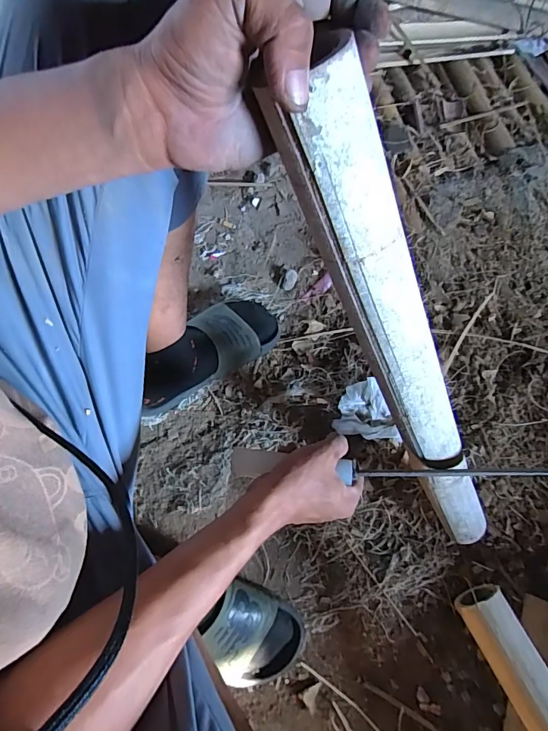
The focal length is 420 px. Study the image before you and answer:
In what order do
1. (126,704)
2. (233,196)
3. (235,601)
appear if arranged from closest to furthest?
(126,704) → (235,601) → (233,196)

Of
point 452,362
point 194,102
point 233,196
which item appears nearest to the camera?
point 194,102

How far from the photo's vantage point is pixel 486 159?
912mm

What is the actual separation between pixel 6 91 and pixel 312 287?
60.0 cm

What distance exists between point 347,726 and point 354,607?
0.485 feet

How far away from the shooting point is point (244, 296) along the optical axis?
0.790 metres

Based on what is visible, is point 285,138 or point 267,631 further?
point 267,631

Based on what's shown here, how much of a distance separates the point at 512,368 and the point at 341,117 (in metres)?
0.686

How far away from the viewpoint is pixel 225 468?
0.672m

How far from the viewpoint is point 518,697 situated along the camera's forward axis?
0.471 metres

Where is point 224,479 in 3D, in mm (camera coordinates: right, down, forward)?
(-78, 179, 665)

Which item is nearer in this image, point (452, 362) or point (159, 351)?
point (159, 351)

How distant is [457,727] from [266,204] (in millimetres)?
926

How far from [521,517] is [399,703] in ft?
1.075

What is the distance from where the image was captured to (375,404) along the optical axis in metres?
0.692

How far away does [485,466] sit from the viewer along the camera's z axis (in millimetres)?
690

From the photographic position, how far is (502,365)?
0.767 meters

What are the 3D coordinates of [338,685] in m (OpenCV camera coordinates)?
(0.090, 0.447, 0.591)

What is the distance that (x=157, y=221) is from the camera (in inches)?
14.38

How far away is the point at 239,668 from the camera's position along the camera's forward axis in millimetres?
546

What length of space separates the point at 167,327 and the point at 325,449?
0.903 feet

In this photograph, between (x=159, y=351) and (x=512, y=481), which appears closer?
(x=159, y=351)

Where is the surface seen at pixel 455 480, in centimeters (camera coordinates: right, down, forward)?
(21.8, 13.8, 51.0)
